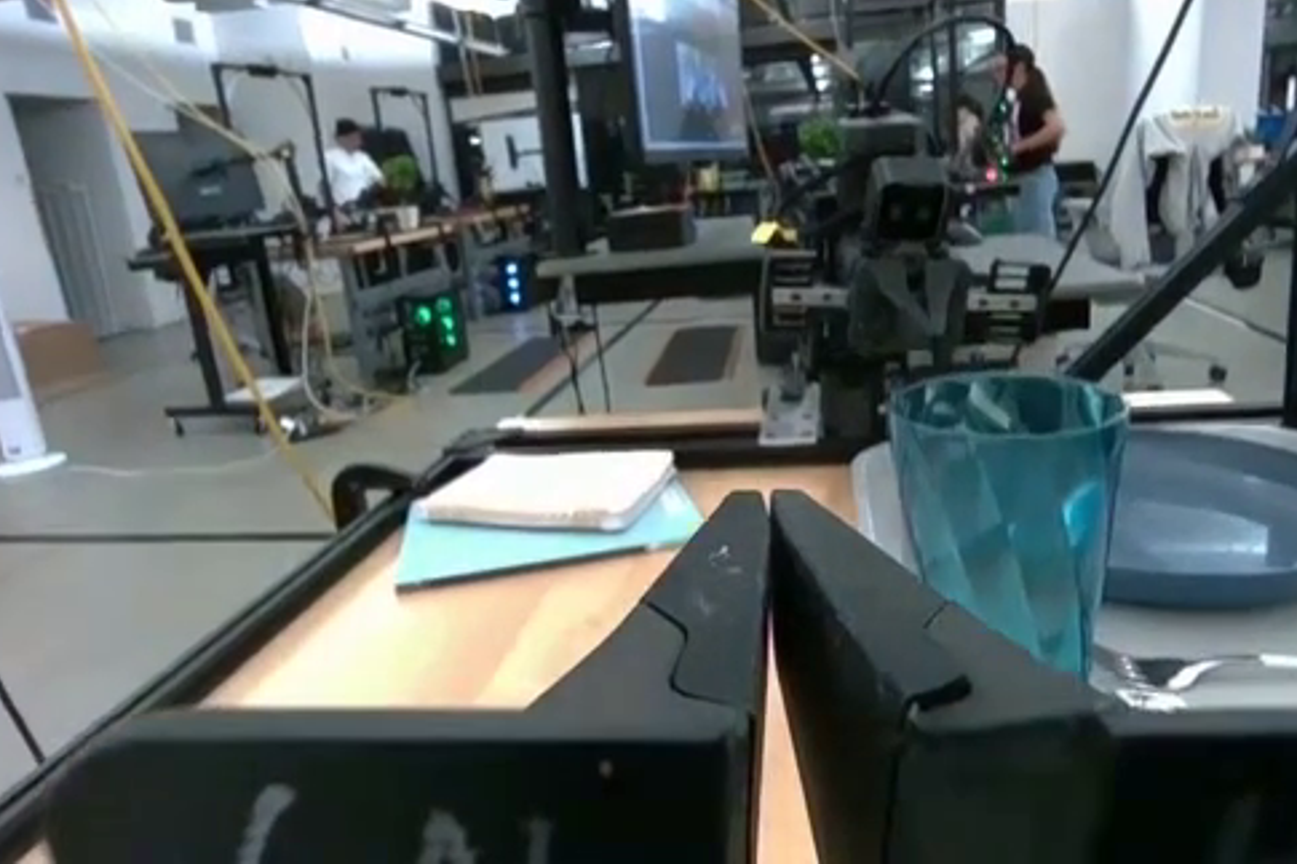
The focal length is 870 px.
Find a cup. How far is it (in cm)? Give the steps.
Pixel: (1012, 520)
Edge pixels: (901, 500), (1107, 531)
Size in the image = √((1107 - 901)² + (531 - 500)²) = 208 px
Actual size ≈ 7.6 cm
Distance = focal length · actual size / size in the image = 870 · 7.6 / 208 = 31.8 cm
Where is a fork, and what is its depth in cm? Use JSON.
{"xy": [1172, 675], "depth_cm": 41.2}
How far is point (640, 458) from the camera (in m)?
0.74
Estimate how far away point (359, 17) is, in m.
5.37
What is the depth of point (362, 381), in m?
4.82
